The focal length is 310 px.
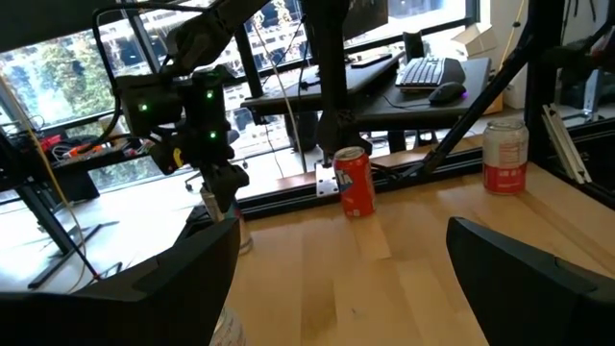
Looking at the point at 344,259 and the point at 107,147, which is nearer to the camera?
the point at 344,259

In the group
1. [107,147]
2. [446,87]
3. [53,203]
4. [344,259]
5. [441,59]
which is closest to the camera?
[344,259]

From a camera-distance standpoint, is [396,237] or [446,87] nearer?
[396,237]

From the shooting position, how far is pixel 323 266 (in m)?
0.486

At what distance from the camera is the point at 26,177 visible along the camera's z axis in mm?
1860

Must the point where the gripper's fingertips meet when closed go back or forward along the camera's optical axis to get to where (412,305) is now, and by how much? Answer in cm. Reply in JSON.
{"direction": "forward", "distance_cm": 27.7}

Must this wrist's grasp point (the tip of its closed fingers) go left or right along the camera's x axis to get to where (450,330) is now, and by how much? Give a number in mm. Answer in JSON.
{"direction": "right", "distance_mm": 147}

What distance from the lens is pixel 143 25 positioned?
3.015 metres

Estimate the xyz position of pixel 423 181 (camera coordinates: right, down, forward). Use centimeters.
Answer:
(22.8, 0.9, 62.7)

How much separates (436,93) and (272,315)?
2.375 ft

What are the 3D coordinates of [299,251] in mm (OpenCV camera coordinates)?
(-19, 128, 533)

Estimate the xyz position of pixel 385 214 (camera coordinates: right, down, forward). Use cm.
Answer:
(13.7, 6.9, 56.5)

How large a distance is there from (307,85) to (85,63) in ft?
10.540

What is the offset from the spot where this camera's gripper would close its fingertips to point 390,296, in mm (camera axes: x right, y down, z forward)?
(95, 138, 296)

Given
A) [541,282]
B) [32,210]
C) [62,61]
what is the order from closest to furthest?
[541,282], [32,210], [62,61]

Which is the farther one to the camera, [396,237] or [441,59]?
[441,59]

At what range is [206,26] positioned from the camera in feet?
1.296

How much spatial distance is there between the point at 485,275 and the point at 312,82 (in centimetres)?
103.1

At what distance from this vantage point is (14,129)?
1856 mm

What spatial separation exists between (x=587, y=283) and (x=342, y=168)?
0.474 m

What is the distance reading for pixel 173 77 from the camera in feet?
1.300

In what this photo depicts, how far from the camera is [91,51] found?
10.184ft

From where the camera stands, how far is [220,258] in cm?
9.0

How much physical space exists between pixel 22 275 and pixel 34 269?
0.247ft

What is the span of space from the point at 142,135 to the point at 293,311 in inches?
12.08

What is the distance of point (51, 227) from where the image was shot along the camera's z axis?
2484 millimetres

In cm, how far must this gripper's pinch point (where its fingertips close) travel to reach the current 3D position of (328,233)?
45.7
